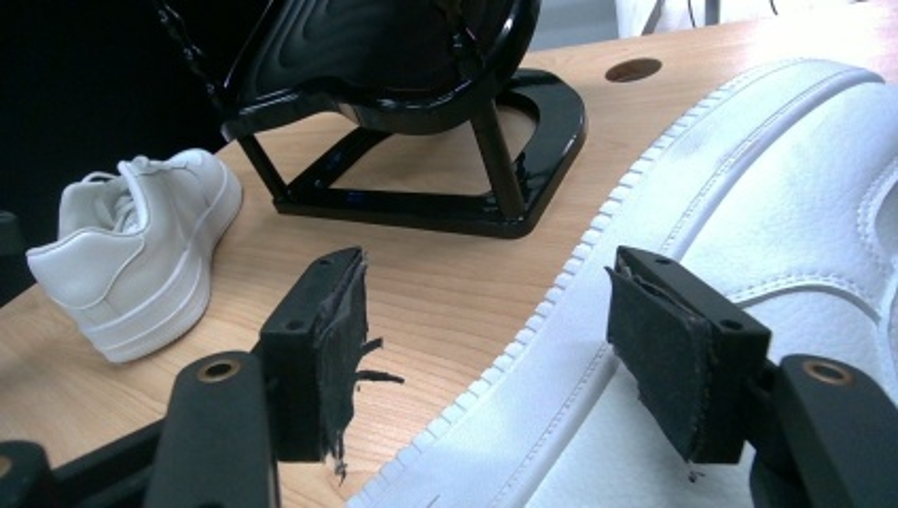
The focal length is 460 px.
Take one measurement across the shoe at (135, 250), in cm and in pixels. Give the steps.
True size ≈ 18.8 cm
Opposite edges: (67, 312), (228, 168)
Apparent size = √((228 − 67)² + (312 − 168)²) = 216 px
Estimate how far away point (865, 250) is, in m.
0.109
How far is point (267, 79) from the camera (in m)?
0.361
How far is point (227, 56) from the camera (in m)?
0.395
